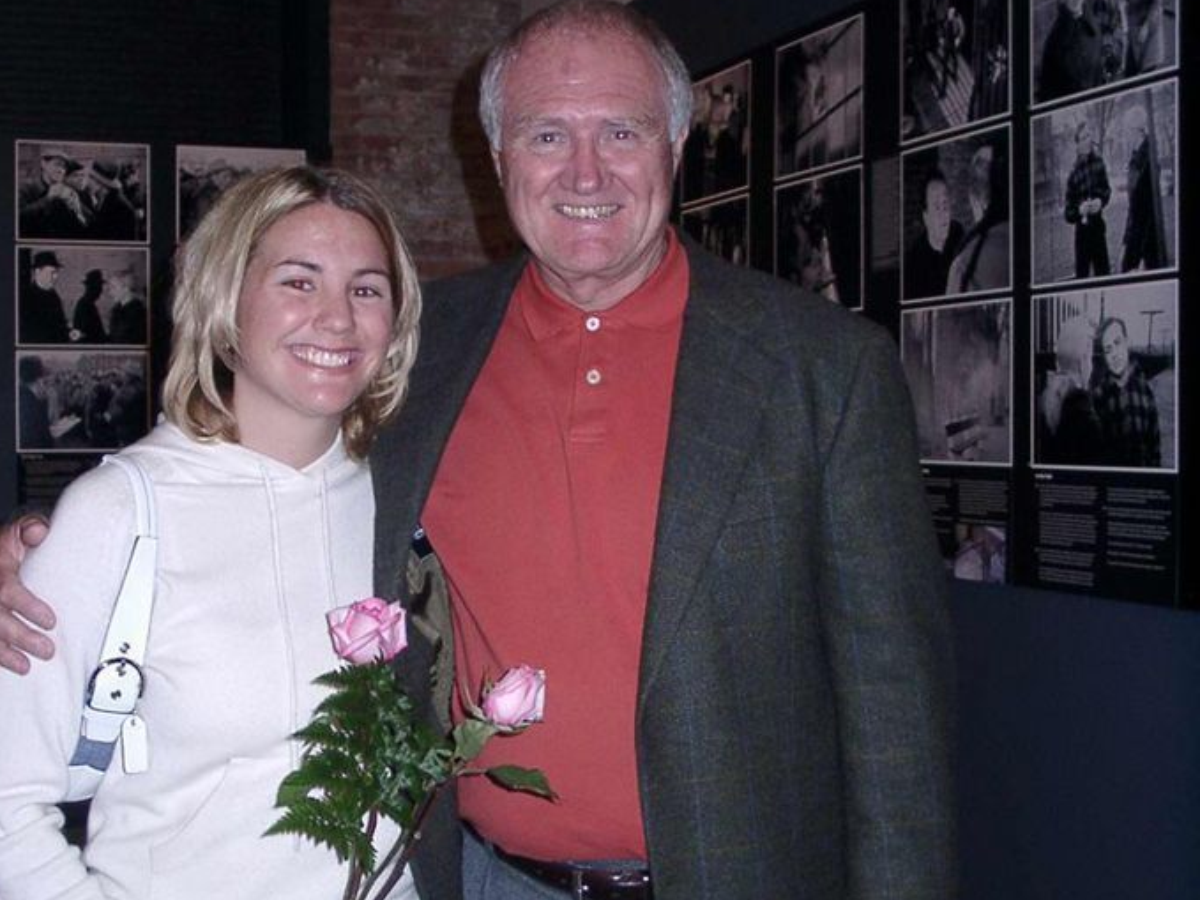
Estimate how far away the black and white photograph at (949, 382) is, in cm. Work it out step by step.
Opposite edges: (955, 303), (956, 464)
Real size ≈ 35.6 cm
Size in the image = √((956 - 955)² + (464 - 303)²) = 161 px
Focal length ≈ 1550 px
Distance = focal length · real size / size in the image = 1550 · 35.6 / 161 = 342.7 cm
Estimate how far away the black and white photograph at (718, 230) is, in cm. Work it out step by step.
Opposite edges: (742, 194), (742, 266)
Real size ≈ 20.8 cm
Size in the image = 266 - 194 = 72 px
Distance = focal length · real size / size in the image = 1550 · 20.8 / 72 = 447.8 cm
